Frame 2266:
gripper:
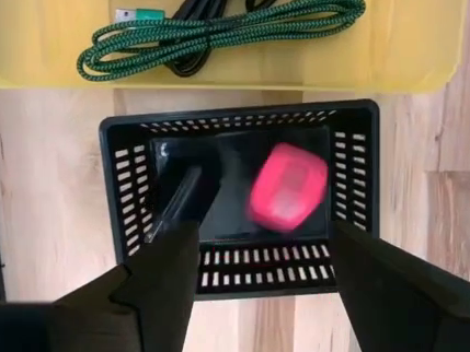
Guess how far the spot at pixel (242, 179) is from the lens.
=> Approximately 25.2 cm.
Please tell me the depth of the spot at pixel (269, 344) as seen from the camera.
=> Estimated at 27.9 cm.
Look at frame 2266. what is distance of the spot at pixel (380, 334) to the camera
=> Approximately 7.7 cm.
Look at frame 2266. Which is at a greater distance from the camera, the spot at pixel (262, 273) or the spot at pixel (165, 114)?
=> The spot at pixel (262, 273) lies farther out.
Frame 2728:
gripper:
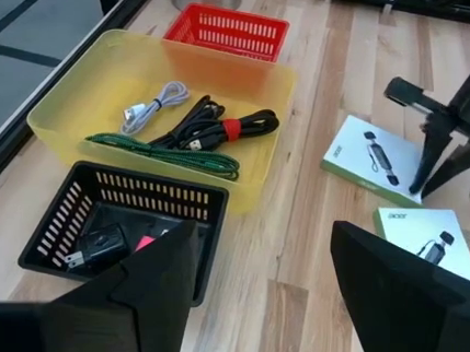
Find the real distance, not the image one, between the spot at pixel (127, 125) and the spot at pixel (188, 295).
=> Looks like 36.4 cm.
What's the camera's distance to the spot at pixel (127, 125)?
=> Looks like 42.4 cm.
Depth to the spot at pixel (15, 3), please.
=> Maybe 217.8 cm.
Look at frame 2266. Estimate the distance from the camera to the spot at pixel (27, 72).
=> Around 20.6 cm.
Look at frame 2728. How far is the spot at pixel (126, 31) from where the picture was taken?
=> The depth is 45.4 cm.
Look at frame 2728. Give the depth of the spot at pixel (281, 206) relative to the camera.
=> 38.9 cm.
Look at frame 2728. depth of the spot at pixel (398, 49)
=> Estimated at 57.6 cm.
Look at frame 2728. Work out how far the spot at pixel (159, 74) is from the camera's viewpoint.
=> The camera is 48.9 cm from the spot at pixel (159, 74).
